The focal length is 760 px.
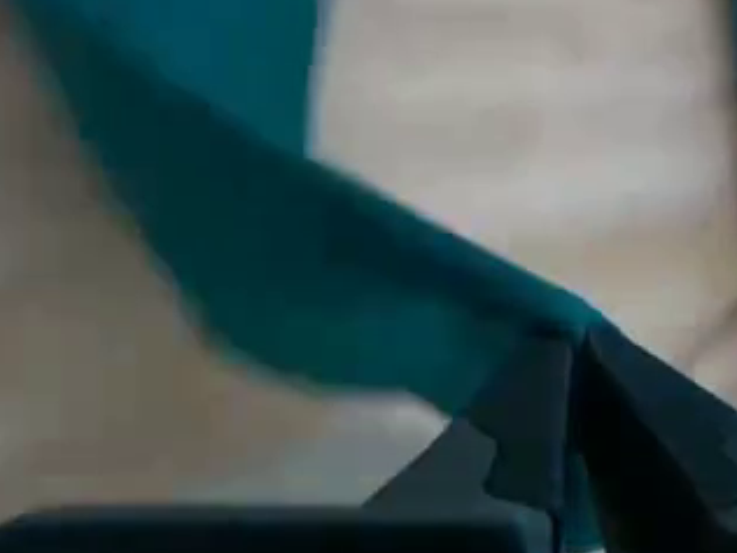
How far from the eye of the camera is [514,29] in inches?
13.28

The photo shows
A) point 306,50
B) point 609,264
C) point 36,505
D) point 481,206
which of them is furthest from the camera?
point 609,264

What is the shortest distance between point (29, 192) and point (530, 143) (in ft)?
0.690

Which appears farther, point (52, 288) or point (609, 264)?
point (609, 264)

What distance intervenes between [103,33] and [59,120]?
0.087ft

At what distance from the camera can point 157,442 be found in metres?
0.224

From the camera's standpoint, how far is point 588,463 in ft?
0.304

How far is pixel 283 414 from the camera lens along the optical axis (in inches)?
9.83

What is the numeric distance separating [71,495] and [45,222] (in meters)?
0.069

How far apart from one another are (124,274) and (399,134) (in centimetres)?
11.5

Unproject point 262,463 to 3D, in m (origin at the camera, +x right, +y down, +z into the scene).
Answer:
(-0.031, 0.057, 0.244)

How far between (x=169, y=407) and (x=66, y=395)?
0.089 ft

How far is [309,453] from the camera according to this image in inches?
10.01

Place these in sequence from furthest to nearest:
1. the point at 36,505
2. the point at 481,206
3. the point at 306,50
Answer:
1. the point at 481,206
2. the point at 306,50
3. the point at 36,505

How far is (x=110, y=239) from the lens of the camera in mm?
220

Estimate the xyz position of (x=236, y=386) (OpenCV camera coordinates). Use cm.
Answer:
(-3.8, 3.3, 24.0)

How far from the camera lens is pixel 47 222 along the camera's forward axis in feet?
0.688

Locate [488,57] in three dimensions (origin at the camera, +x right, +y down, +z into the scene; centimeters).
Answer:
(5.3, -9.7, 32.5)

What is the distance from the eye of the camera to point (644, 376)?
82 mm

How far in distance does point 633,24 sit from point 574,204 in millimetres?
130

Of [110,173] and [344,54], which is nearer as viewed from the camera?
[110,173]

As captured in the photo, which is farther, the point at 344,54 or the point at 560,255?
the point at 560,255

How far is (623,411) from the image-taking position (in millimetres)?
77
